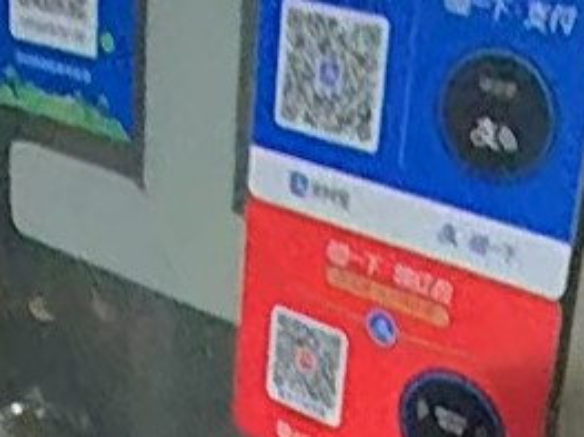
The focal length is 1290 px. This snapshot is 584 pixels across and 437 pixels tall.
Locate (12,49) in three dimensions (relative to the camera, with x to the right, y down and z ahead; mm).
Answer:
(-151, -91, 689)

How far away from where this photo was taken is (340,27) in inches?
21.04

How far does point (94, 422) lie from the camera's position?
0.74 m

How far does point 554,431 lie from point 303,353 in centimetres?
13.0

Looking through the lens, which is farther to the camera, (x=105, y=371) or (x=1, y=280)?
(x=1, y=280)

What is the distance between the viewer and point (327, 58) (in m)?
0.55

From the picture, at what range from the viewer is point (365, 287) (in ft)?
1.85

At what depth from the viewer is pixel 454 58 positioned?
0.51m

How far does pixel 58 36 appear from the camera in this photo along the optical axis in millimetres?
698

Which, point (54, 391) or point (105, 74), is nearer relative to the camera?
point (105, 74)

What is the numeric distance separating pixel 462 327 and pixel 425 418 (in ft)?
0.16

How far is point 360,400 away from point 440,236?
0.10 meters

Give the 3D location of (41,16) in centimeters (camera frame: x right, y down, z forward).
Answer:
(-13.4, -10.8, 68.2)

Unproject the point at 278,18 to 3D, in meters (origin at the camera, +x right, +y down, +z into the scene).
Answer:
(-0.006, -0.087, 0.561)

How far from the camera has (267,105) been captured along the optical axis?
575 millimetres

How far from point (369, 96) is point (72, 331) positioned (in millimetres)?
275

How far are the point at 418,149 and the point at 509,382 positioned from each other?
0.10m

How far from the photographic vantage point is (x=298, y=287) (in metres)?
0.59

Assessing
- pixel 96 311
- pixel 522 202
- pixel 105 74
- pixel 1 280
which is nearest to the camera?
pixel 522 202

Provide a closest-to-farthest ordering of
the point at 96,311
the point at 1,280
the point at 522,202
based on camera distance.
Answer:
1. the point at 522,202
2. the point at 96,311
3. the point at 1,280

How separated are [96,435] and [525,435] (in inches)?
11.79

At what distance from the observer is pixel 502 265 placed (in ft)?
1.69

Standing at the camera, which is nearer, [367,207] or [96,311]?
[367,207]
